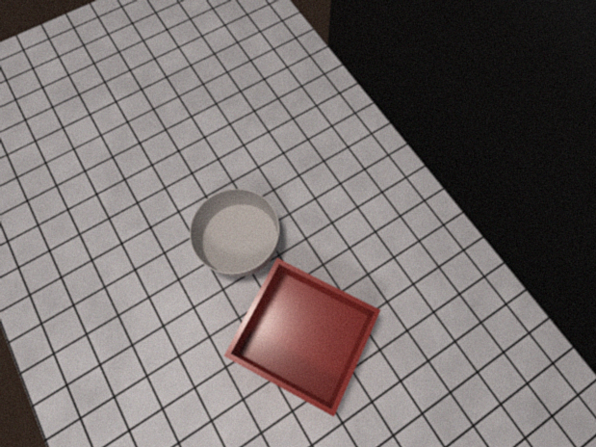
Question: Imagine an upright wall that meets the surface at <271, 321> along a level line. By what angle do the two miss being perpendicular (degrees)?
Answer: 0°

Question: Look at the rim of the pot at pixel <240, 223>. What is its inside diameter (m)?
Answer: 0.110 m

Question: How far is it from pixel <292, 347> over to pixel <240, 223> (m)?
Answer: 0.179 m

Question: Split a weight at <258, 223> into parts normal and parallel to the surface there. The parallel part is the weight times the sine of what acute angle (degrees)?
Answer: 0°

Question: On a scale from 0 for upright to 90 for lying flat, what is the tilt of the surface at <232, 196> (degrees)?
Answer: 4°

